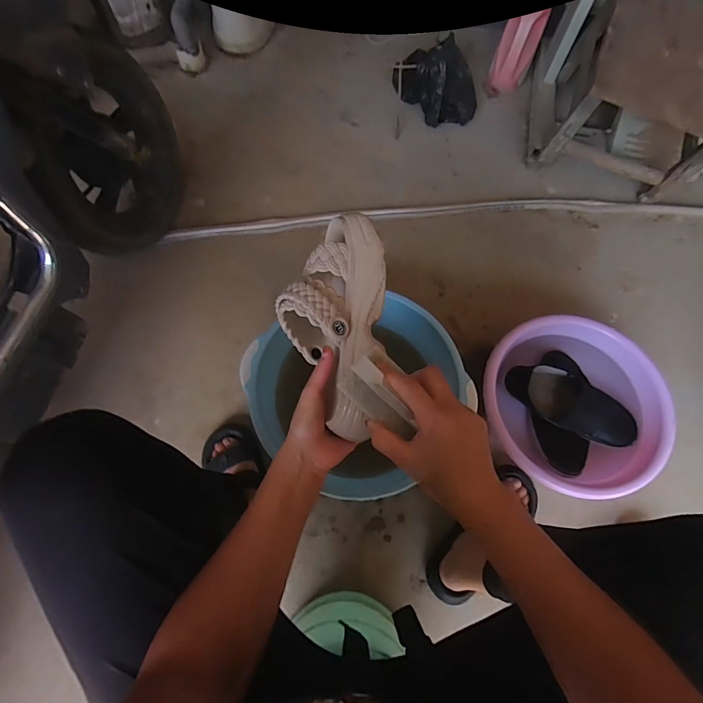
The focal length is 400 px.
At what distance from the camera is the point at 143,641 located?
336 mm

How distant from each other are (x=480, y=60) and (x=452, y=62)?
0.26 meters

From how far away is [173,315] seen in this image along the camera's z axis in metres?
0.91

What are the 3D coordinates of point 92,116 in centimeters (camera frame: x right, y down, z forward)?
(-43.2, -39.1, 66.4)

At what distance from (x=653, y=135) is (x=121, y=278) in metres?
1.35

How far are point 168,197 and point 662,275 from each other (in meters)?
1.23

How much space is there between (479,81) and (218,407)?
1213mm

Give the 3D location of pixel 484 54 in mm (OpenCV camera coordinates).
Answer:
(414, -921, 1237)

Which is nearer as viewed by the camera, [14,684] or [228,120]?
[14,684]

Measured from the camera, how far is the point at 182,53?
3.778 feet

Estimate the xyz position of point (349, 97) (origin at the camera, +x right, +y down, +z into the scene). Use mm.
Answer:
(-7, -750, 1177)

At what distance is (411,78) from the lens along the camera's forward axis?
1.06 metres

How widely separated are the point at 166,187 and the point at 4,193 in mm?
527

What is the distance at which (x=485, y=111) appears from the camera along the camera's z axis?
1.16 metres

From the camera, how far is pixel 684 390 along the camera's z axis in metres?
0.87

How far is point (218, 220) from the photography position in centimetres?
101.4

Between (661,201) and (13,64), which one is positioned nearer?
(13,64)

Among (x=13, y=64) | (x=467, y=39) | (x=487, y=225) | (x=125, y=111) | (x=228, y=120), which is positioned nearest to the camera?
(x=13, y=64)

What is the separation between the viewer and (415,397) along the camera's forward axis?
35.6 centimetres

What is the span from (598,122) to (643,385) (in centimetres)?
77.4

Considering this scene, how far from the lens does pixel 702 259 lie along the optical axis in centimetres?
100.9

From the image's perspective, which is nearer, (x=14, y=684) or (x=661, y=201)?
(x=14, y=684)

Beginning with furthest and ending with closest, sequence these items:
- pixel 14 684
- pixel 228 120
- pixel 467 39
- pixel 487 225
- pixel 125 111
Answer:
pixel 467 39 → pixel 228 120 → pixel 487 225 → pixel 125 111 → pixel 14 684
